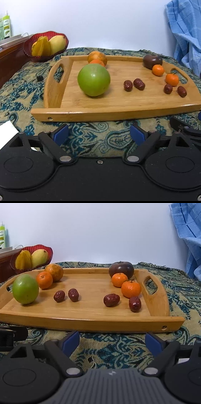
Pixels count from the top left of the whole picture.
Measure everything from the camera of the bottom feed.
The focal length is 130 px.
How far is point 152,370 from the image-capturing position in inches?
2.20

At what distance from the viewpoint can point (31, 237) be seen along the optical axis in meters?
0.700

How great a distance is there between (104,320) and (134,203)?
2.351 feet

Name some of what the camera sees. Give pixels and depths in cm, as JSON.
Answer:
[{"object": "tray", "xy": [82, 319], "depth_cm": 17.6}, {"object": "bowl", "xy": [31, 258], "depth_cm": 49.8}, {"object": "apple", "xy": [25, 288], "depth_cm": 21.9}]

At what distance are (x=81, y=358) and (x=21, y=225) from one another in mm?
927

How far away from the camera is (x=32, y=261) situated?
19.66 inches

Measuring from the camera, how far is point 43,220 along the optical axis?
0.647m

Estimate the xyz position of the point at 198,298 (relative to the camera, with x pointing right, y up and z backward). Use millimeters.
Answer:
(252, 13, -278)

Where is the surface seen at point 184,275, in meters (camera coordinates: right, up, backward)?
(0.359, 0.118, -0.482)

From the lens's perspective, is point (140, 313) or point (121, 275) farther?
point (121, 275)

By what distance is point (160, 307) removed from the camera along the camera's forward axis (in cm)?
19.9

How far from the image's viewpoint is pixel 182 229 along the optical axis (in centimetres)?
54.0

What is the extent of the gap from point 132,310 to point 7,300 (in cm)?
27.4

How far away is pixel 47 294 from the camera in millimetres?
284

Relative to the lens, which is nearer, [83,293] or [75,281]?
[83,293]

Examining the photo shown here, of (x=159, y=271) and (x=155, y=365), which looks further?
(x=159, y=271)

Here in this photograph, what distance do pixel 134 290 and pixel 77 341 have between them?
0.536ft

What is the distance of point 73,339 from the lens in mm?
113
